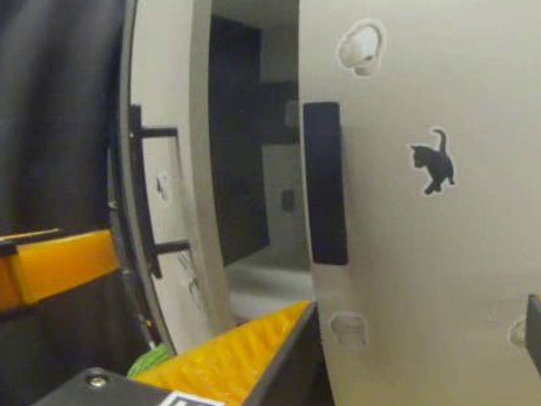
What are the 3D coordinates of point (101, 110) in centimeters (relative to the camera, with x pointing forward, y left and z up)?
(77.7, 35.7, 18.6)

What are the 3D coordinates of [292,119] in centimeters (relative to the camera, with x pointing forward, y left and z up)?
(70.1, -3.6, 16.2)

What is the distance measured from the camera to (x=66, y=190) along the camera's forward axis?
806 millimetres

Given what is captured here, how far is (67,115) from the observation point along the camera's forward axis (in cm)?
76.6

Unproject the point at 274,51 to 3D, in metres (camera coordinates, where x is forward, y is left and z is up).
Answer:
(0.693, 0.005, 0.301)

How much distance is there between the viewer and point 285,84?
694 millimetres

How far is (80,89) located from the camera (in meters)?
0.754

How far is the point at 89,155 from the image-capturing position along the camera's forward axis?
79.2 cm

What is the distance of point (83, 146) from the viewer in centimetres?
78.4

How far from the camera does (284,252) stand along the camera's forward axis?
76.8cm

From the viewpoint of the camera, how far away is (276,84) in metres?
0.706

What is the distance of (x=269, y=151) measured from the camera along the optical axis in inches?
29.43
